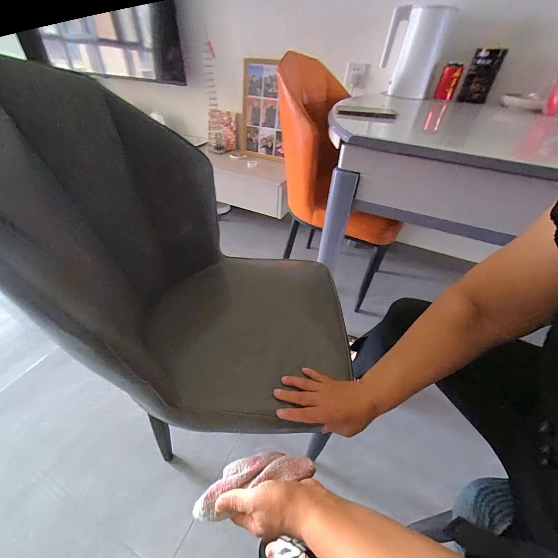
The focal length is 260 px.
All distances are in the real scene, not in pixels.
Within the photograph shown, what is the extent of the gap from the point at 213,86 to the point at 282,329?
160.3cm

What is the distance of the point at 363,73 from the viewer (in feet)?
3.992

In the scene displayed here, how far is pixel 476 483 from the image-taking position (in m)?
0.391

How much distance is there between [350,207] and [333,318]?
1.095 feet

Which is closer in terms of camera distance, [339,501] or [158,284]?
[339,501]

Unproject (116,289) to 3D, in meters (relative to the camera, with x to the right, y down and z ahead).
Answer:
(-0.379, 0.026, 0.612)

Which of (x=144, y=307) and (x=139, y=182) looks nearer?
(x=139, y=182)

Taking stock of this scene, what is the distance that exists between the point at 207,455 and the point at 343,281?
1.157m

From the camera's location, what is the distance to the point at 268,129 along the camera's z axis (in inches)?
63.03

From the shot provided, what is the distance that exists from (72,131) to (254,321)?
57.4 centimetres

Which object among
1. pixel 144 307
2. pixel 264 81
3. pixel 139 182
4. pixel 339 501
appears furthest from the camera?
pixel 264 81

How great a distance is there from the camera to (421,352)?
374mm

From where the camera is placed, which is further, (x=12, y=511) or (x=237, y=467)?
(x=12, y=511)

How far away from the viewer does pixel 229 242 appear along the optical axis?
1.642 meters

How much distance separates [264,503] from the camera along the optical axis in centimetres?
29.4

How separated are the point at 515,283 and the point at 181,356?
69.1 centimetres

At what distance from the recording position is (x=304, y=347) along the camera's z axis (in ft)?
2.626

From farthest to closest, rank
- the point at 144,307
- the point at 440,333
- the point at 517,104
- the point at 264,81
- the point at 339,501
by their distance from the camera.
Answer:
the point at 264,81 > the point at 517,104 > the point at 144,307 > the point at 440,333 > the point at 339,501

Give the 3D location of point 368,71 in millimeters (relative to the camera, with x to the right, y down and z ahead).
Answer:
(422, -976, 1238)

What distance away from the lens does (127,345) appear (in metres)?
0.635

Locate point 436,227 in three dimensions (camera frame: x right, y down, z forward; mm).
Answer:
(400, -131, 669)

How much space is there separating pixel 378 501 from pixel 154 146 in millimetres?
1063

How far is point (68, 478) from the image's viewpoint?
0.780 metres
